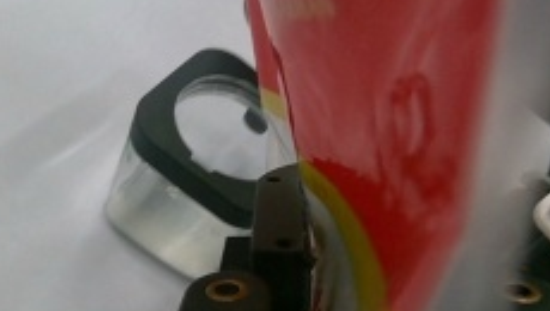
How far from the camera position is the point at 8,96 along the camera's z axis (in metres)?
0.285

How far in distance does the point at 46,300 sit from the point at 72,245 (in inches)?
1.18

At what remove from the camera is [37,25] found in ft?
1.049

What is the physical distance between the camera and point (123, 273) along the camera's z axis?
256 millimetres

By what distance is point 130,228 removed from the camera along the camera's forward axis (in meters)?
0.259

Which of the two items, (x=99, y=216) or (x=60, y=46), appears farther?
(x=60, y=46)

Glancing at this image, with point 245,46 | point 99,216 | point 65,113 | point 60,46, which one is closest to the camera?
point 99,216

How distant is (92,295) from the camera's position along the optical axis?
0.801 ft

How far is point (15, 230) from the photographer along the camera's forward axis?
24.7cm

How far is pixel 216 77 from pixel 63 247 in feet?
0.363

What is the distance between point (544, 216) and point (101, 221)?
0.215m

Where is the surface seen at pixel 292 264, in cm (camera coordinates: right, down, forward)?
(0.3, 1.7, 8.2)

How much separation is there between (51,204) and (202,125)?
10.5 centimetres

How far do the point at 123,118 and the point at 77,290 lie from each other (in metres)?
0.108

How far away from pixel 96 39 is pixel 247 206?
0.607 feet

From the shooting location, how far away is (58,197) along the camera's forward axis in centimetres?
26.5

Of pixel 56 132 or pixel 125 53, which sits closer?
pixel 56 132

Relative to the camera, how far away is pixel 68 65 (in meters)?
0.314

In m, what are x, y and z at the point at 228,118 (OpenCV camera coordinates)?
(-0.030, -0.023, 0.343)

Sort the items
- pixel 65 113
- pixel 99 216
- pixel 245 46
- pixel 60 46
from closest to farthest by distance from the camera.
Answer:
pixel 99 216
pixel 65 113
pixel 60 46
pixel 245 46

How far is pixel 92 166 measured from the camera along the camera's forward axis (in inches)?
11.13

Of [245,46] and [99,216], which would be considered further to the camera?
[245,46]

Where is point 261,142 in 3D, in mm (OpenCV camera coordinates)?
(-8, -8, 343)
